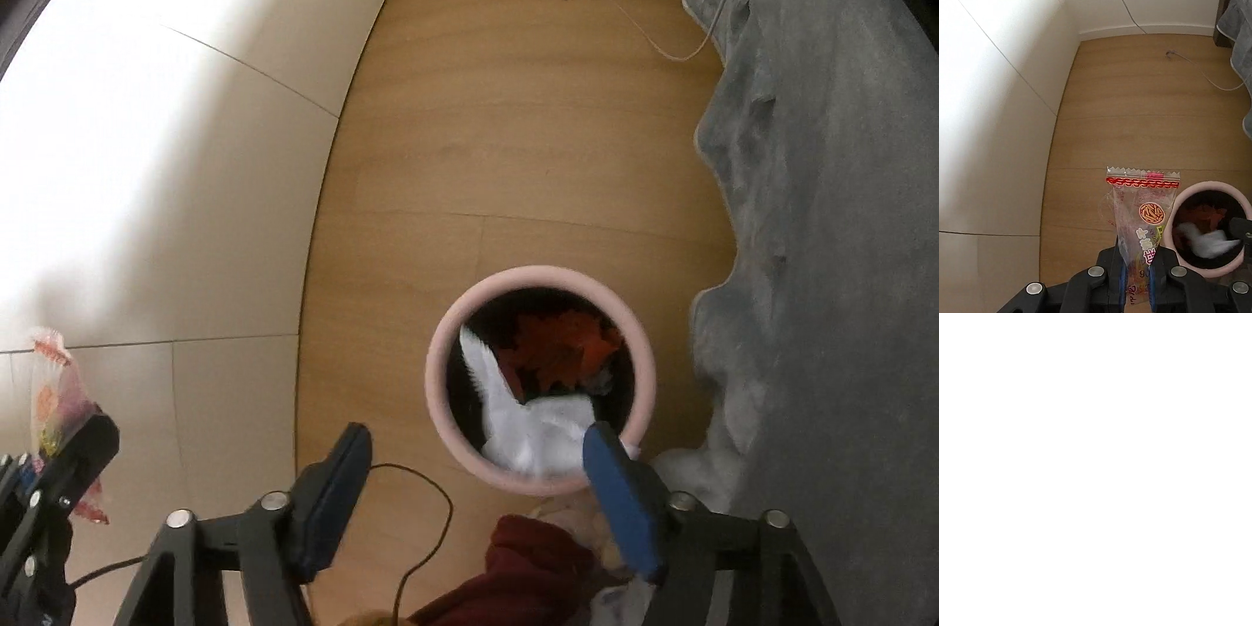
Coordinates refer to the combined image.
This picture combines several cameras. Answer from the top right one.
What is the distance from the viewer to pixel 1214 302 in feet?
0.160

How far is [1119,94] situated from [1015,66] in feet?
1.232

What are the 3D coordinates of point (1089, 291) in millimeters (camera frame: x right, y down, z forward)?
(-4, 49, 62)

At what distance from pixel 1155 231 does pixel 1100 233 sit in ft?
1.643

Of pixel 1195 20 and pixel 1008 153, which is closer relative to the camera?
pixel 1008 153

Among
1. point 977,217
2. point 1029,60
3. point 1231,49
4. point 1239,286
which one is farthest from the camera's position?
point 1231,49

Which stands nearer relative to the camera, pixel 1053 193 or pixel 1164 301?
pixel 1164 301

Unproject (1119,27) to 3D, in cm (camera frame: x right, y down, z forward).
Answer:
(8.0, -60.1, 79.2)

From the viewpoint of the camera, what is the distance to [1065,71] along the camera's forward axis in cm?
78.1

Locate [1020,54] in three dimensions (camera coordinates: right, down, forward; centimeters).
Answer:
(-23.2, -29.9, 50.8)

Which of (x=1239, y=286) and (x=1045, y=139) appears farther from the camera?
(x=1045, y=139)

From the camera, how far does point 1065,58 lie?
2.525 ft

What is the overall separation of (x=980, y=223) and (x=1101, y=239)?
33.5 centimetres

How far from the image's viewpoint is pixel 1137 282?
81 millimetres

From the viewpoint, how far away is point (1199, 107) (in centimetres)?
59.1

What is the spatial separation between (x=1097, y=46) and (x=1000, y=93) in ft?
1.895

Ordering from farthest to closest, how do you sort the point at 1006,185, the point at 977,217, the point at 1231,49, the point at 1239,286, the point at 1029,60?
1. the point at 1231,49
2. the point at 1029,60
3. the point at 1006,185
4. the point at 977,217
5. the point at 1239,286

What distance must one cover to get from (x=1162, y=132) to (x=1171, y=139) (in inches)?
1.44

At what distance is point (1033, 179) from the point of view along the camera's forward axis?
2.001 feet

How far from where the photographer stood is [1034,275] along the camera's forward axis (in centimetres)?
54.5

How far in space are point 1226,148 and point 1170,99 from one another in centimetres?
24.7

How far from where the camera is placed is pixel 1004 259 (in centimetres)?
44.5

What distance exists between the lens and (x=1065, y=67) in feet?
2.567
